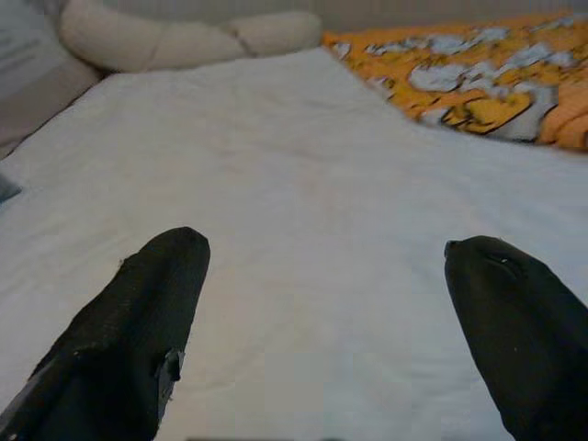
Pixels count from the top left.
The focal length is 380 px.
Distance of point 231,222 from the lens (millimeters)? 462 mm or so.
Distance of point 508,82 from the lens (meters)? It's roughly 0.688 m from the lens.
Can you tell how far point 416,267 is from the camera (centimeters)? Estimated at 37.1 cm.
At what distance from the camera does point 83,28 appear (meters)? Somewhere near 0.998 m.
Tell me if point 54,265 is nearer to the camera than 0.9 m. yes
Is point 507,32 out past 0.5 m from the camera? yes
